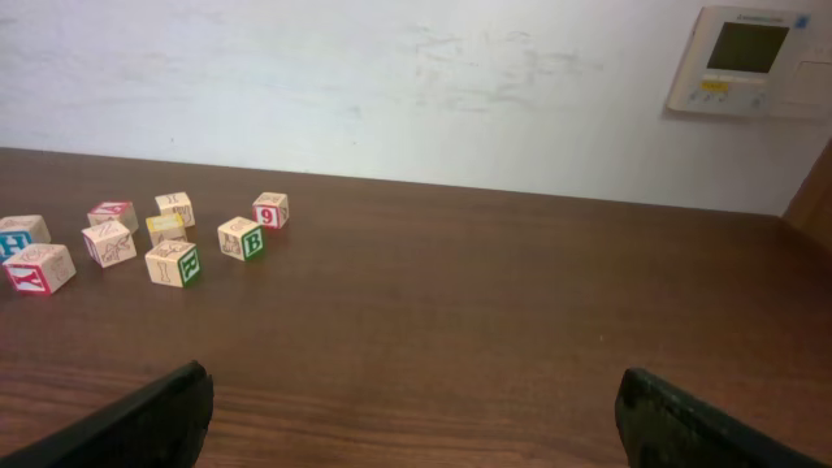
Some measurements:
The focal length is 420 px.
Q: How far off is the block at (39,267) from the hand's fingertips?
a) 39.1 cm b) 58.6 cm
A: a
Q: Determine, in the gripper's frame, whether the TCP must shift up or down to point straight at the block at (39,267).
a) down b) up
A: a
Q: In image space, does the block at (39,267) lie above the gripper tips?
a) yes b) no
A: a
